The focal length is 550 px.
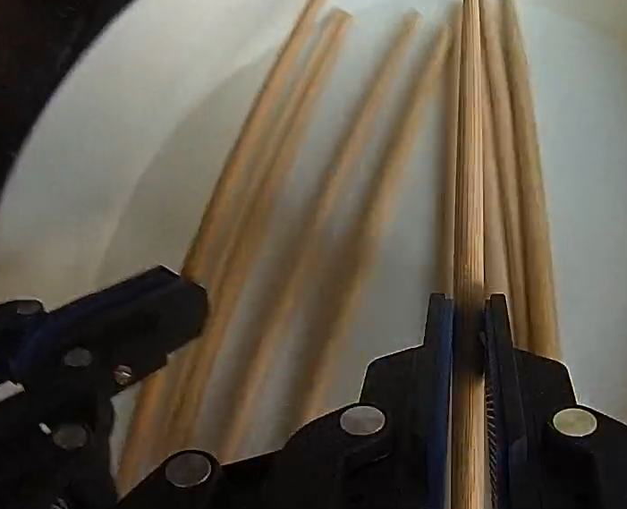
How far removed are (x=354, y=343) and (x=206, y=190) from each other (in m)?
0.09

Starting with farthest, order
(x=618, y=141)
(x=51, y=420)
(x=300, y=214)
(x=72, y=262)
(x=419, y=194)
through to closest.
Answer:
(x=72, y=262) > (x=300, y=214) > (x=419, y=194) > (x=618, y=141) > (x=51, y=420)

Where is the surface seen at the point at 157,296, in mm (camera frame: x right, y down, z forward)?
(-42, 12, 144)

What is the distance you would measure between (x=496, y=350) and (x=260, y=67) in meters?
0.17

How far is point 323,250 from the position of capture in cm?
18.2

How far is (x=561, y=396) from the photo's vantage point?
0.08 meters

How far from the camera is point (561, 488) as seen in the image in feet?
0.22

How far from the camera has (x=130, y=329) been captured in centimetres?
13.5

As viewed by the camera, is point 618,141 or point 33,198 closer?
point 618,141

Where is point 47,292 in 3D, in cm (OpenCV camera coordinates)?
(-11.6, 1.9, 21.7)

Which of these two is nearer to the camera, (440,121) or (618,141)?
(618,141)

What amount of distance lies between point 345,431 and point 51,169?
0.606ft

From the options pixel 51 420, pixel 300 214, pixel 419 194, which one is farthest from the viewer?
pixel 300 214

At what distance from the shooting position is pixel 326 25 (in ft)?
0.70

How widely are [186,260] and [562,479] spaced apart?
0.16 meters

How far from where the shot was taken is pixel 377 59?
199 millimetres

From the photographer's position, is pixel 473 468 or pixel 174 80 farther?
pixel 174 80

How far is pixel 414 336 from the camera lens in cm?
15.9

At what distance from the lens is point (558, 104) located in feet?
0.52

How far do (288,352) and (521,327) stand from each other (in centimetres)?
7.5

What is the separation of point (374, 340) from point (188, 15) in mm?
148

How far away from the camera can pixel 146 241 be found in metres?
0.23

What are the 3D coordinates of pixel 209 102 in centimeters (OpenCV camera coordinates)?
(-4.8, -6.5, 23.7)
